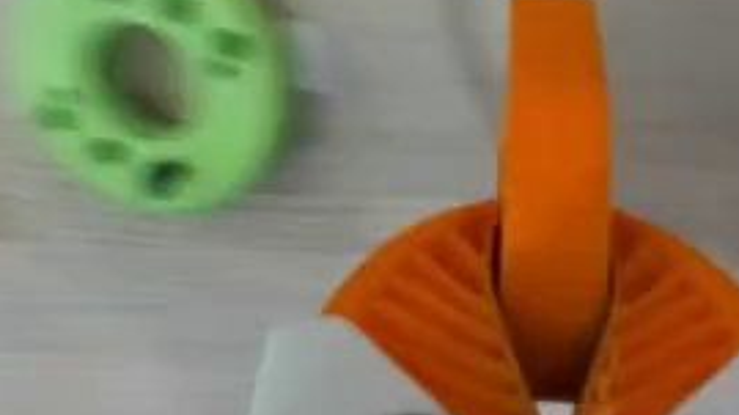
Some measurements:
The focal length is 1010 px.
If I'm looking through this camera, how far away is the spot at pixel x=149, y=292? A rough figure will do.
39 cm.
How far does the camera sit from the spot at pixel x=638, y=196? A rough figure will do.
32 cm.
the depth at the spot at pixel x=729, y=78? A rough figure will do.
29 cm.
is the camera less than 20 cm away from the spot at pixel x=59, y=413
True or false?
False.
depth from camera for the spot at pixel x=265, y=180
A rough figure will do.
35 cm.
